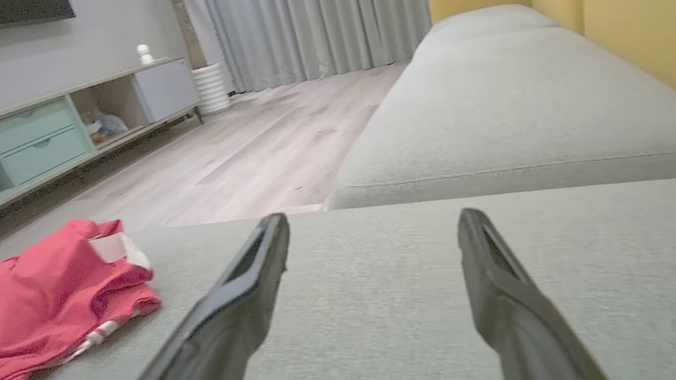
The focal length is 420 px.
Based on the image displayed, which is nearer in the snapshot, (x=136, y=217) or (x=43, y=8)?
(x=136, y=217)

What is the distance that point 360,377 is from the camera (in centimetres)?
23.3

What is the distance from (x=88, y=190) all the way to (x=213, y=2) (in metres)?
2.273

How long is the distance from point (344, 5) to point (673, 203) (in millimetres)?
3621

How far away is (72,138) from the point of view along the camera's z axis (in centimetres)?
222.6

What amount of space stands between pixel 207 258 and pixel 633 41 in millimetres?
977

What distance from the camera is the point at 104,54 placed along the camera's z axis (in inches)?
111.07

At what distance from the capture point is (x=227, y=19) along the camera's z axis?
12.735 ft

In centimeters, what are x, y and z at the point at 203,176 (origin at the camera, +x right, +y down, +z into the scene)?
(-62.4, -6.2, 201.4)

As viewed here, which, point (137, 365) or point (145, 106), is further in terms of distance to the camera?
point (145, 106)

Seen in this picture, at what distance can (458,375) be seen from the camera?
21.5 centimetres

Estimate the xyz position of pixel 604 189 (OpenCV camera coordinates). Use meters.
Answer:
(0.236, -0.001, 0.355)

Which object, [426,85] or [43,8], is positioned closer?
[426,85]

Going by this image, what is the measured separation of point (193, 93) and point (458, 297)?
10.327 feet

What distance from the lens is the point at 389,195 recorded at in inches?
23.42

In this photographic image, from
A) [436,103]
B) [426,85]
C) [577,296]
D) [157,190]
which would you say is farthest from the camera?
[157,190]

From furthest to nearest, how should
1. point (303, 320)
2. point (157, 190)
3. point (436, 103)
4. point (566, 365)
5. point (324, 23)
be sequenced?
point (324, 23)
point (157, 190)
point (436, 103)
point (303, 320)
point (566, 365)

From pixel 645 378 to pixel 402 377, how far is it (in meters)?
0.117

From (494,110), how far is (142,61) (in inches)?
119.83

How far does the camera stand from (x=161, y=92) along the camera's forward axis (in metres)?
2.801

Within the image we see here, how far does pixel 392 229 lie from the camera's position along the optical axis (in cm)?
37.8

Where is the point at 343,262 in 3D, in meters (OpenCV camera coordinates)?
(0.004, 0.060, 0.345)

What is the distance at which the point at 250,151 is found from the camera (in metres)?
2.195
